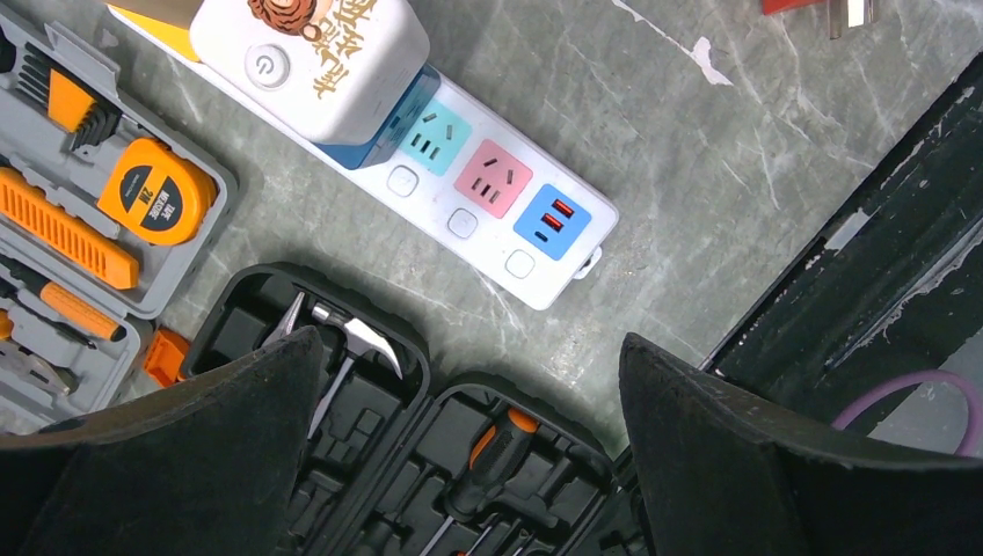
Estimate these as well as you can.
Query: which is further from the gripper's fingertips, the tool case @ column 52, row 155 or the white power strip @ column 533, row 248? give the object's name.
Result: tool case
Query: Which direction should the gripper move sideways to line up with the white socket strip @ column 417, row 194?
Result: left
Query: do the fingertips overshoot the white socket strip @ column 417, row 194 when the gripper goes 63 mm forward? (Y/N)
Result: N
